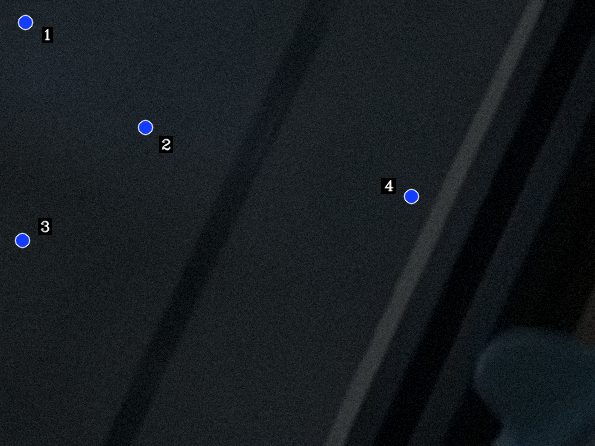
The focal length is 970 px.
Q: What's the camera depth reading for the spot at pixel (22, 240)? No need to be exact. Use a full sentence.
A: The spot at pixel (22, 240) is at a depth of 2.2m.
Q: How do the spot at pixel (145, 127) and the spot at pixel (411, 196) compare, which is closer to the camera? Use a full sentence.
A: Looking at the spot at pixel (145, 127) and the spot at pixel (411, 196), the camera sits closer to the spot at pixel (411, 196).
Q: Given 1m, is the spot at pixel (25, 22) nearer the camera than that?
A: no
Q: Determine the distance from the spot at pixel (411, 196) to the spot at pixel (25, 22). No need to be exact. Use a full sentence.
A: The distance from the spot at pixel (411, 196) to the spot at pixel (25, 22) is 1.4m.
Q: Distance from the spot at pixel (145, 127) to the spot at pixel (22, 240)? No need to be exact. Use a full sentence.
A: The distance from the spot at pixel (22, 240) to the spot at pixel (145, 127) is 0.4m.
